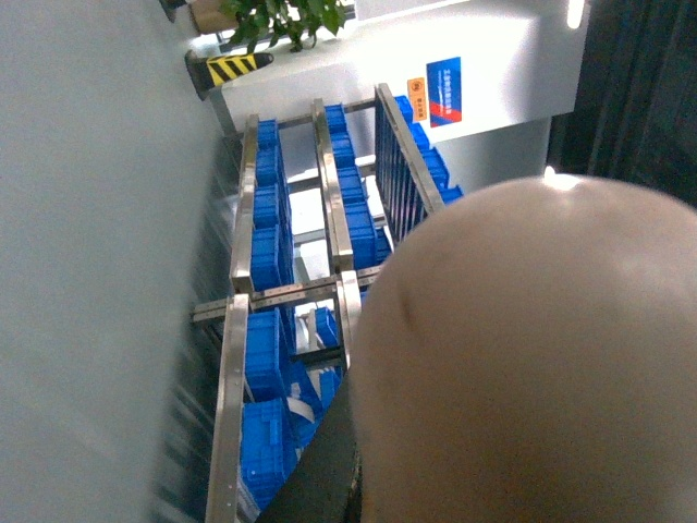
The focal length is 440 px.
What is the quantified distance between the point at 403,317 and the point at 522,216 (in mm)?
26

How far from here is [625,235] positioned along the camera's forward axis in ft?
0.218

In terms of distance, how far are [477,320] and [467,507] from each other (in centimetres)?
2.7

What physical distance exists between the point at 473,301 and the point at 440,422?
0.019 meters

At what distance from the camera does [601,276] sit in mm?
64

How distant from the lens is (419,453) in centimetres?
6.8

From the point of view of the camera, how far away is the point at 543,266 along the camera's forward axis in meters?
0.067

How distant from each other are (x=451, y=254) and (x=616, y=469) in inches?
1.50

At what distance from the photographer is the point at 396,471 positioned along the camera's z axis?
2.78 inches

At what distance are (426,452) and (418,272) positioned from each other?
0.096 ft

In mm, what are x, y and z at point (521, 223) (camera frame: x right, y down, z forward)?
(27, -8, 72)

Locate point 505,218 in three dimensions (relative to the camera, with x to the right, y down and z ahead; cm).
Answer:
(2.5, -0.9, 7.4)

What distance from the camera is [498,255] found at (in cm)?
7.0

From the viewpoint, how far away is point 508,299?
0.066m

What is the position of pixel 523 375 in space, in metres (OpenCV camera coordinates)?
(0.023, 0.015, 0.062)

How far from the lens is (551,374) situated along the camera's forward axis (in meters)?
0.062

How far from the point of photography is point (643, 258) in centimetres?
6.4

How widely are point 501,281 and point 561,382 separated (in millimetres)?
17
